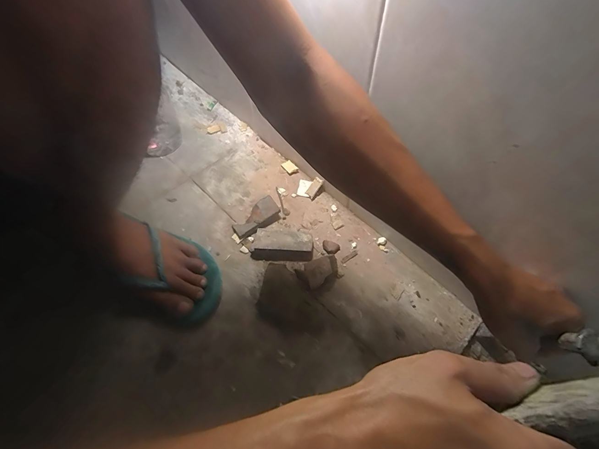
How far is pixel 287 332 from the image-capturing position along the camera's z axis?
1.277ft

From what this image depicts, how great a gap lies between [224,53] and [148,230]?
291 millimetres

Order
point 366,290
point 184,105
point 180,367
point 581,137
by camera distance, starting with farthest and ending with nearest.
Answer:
point 184,105 → point 366,290 → point 180,367 → point 581,137

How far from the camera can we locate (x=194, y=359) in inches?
14.71

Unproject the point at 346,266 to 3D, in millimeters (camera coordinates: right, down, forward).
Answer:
(71, 64, 447)

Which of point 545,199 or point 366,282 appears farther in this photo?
point 366,282

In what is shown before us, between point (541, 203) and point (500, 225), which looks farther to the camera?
point (500, 225)

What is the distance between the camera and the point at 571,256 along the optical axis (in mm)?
261

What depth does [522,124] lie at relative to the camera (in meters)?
0.232

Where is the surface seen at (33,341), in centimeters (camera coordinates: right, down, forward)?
(-33.6, 14.8, 37.2)

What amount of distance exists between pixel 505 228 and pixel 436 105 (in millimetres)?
138

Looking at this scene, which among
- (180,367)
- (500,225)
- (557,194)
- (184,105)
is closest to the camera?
(557,194)

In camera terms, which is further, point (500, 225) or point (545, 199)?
point (500, 225)

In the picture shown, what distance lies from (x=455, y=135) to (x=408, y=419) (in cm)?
24.2

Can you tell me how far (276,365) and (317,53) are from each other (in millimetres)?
347

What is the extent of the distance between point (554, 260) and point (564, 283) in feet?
0.084

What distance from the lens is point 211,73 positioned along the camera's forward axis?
709 mm

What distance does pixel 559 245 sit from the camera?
0.265m

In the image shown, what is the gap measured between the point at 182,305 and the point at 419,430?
32.6 cm

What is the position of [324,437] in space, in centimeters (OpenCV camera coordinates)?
(1.2, 10.4, 14.3)

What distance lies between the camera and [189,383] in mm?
352

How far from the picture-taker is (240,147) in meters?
0.588

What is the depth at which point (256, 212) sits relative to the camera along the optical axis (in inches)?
19.17
